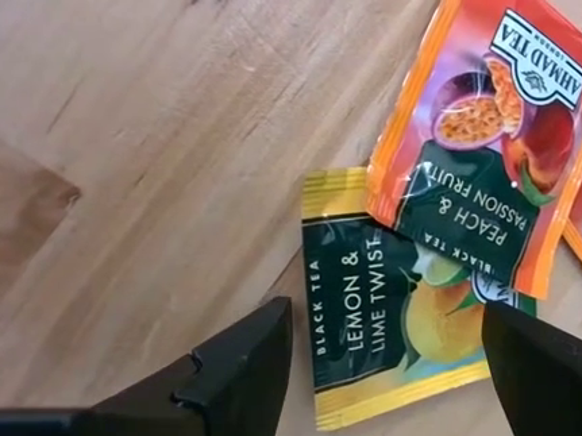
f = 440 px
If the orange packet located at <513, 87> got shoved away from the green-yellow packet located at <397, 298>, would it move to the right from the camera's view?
yes
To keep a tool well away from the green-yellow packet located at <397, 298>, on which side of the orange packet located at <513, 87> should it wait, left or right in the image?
right
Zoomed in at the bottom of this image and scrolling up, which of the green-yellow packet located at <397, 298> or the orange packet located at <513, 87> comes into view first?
the green-yellow packet
